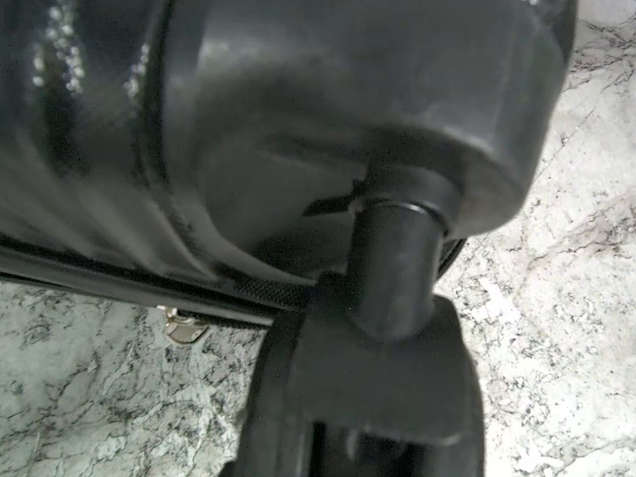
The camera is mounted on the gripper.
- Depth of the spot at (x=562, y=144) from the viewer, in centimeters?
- 31.0 cm
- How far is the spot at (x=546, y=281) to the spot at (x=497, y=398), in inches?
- 3.2 in
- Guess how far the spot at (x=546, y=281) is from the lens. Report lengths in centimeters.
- 28.6 cm
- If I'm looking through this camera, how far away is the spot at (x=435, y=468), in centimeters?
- 6.2 cm
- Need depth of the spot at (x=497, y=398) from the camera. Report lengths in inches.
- 10.4 in
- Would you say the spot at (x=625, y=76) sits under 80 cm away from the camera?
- yes
